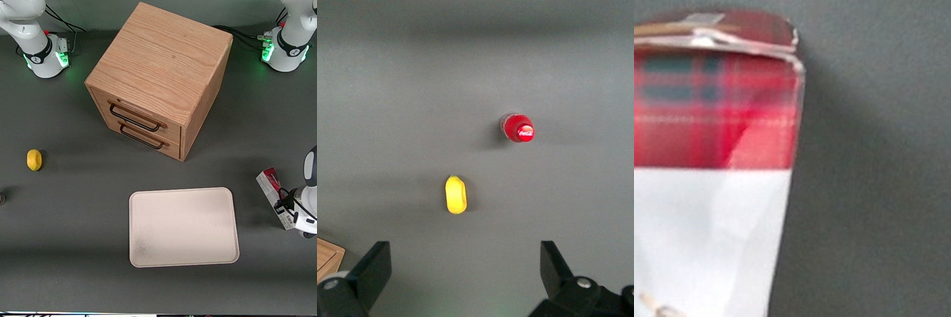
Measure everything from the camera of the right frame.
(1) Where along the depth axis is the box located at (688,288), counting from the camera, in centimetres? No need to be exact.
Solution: Around 10cm.
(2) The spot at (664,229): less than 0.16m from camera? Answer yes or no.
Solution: Yes
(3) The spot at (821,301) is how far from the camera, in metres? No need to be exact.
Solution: About 0.22m.
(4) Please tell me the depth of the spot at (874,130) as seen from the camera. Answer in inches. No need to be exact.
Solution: Approximately 8in.
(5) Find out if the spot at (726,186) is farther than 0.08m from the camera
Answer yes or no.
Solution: Yes
